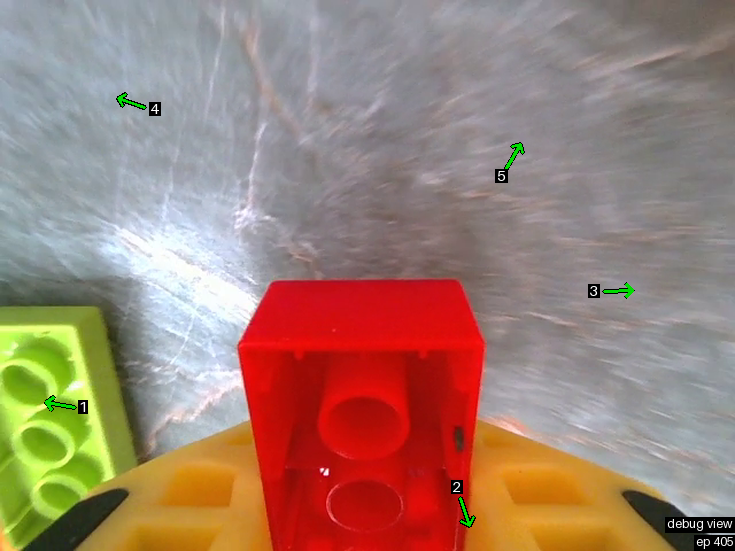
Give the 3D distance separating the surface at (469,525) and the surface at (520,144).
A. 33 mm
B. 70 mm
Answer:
B.
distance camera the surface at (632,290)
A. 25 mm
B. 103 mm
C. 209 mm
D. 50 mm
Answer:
B.
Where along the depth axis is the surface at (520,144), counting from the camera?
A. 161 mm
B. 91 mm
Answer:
B.
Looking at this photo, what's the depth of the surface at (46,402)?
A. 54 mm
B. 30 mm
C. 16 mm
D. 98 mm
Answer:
D.
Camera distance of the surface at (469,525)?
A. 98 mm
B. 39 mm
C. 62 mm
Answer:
C.
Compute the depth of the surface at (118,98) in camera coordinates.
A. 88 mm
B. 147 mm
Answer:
A.
